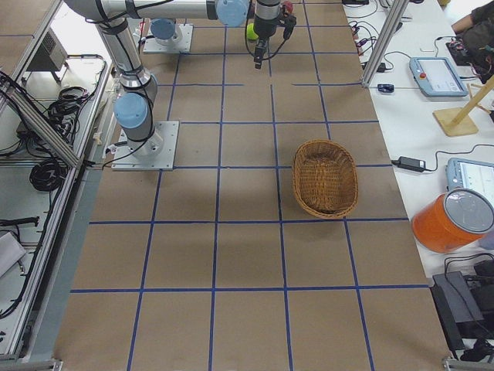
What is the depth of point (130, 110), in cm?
102.5
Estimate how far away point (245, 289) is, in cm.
94.5
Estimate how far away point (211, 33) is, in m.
1.636
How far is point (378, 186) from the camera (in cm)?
113.0
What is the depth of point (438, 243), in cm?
101.4
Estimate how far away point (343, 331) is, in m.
0.881
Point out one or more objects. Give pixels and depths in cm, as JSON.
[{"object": "wooden mug tree stand", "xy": [455, 122], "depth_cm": 136.7}, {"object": "orange object", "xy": [455, 219], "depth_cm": 92.0}, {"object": "aluminium frame post", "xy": [394, 18], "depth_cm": 110.8}]
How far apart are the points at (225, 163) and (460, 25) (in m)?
1.904
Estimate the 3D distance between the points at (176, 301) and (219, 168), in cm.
52.7
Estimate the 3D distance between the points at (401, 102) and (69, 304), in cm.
167.7
